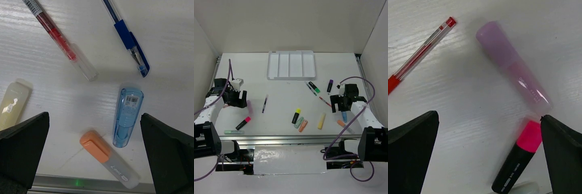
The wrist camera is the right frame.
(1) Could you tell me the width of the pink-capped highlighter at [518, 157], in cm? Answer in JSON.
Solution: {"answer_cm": 2.5}
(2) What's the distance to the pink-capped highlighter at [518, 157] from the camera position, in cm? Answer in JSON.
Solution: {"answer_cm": 23.7}
